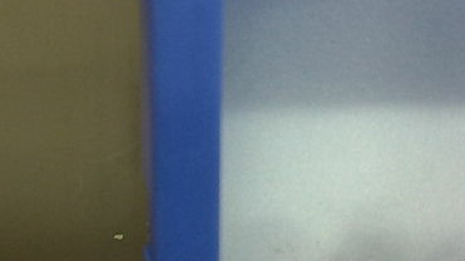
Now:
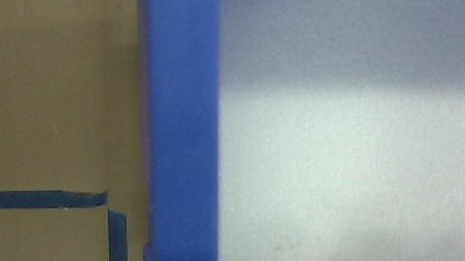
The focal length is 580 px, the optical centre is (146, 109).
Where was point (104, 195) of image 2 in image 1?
out of view
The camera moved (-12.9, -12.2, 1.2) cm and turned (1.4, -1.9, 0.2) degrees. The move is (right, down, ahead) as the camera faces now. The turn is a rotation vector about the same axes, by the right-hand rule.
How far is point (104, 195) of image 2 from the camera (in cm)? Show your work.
In image 1: out of view, so can't triangulate
Depth by eye: about 31.1 cm
